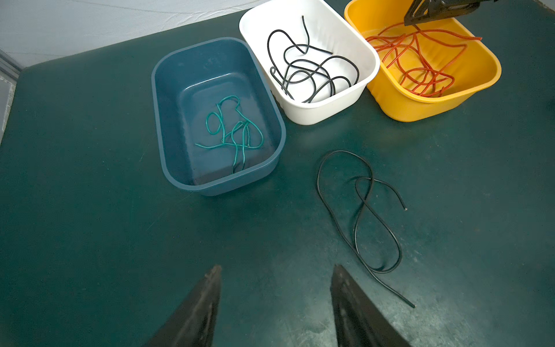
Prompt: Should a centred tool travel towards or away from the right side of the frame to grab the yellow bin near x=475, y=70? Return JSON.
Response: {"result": "towards"}

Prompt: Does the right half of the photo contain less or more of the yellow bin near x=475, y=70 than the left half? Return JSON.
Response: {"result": "more"}

